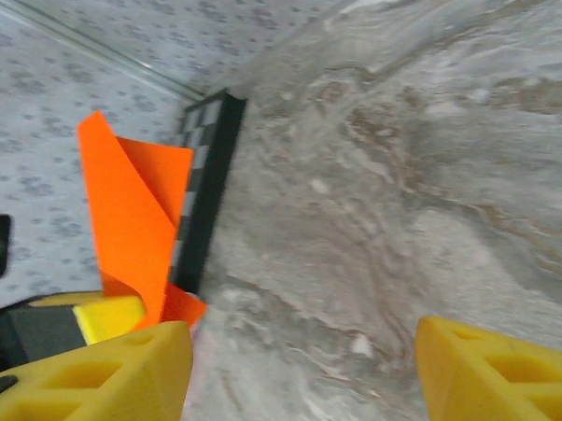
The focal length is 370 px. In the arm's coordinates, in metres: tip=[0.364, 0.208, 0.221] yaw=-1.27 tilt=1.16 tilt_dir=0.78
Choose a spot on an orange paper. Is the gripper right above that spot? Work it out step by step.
Orange paper: pixel (135, 179)
Spot straight below the gripper: (553, 369)
Gap right in the picture ≈ -0.149 m
Gap up in the picture ≈ 0.115 m
Picture right, in the arm's axes = (cos(yaw), sin(yaw)) = (cos(-1.27), sin(-1.27)) = (0.296, -0.955)
Picture up, in the arm's axes = (-sin(yaw), cos(yaw)) = (0.955, 0.296)
Move = gap right × picture right + gap up × picture up = -0.149 × (0.296, -0.955) + 0.115 × (0.955, 0.296) = (0.066, 0.176) m
New position = tip + move = (0.364, 0.208) + (0.066, 0.176) = (0.430, 0.384) m
Length of the move = √(0.066² + 0.176²) = 0.188 m
Lined up (within 0.02 m)? 0.188 ≥ 0.02, so no
